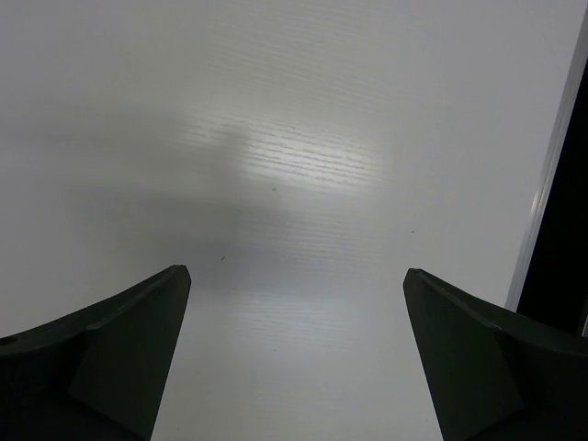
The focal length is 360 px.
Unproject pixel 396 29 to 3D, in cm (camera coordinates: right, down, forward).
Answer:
(7.4, -15.0, 27.5)

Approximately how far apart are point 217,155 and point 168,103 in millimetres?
49

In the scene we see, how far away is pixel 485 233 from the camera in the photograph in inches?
12.80

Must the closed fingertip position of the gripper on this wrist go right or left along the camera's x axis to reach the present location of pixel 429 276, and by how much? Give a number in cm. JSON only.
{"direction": "right", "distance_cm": 4.9}

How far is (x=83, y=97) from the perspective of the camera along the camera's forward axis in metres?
0.243

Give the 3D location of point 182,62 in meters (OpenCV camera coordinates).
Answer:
(-0.083, -0.113, 0.251)

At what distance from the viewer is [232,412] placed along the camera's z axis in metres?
0.309

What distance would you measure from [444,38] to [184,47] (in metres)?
0.199

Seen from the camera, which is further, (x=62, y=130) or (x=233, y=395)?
(x=233, y=395)

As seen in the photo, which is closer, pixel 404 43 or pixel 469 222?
pixel 404 43

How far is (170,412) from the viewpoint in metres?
0.298

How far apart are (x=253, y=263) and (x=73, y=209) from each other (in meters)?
0.135

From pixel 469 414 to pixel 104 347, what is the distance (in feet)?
0.307

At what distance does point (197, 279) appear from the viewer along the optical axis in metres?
0.282

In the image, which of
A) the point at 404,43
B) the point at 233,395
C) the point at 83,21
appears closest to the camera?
the point at 83,21

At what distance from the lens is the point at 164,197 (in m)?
0.266

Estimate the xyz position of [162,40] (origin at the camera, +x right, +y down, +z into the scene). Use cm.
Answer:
(-9.5, -12.6, 24.6)

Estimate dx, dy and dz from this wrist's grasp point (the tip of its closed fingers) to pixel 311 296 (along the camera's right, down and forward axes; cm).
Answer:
(1.2, 3.8, 15.4)

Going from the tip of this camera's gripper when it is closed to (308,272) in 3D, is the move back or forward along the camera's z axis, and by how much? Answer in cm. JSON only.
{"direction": "forward", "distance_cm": 15.0}

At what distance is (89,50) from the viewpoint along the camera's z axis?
0.238 m

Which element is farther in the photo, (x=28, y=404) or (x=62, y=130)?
(x=62, y=130)

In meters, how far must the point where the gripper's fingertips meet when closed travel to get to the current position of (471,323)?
0.074

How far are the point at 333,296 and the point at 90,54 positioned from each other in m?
0.252

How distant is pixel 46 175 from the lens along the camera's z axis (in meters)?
0.247

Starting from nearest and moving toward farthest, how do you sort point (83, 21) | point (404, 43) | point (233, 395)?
point (83, 21) < point (404, 43) < point (233, 395)

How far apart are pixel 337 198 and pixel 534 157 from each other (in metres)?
0.186

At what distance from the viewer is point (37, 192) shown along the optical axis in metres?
0.248
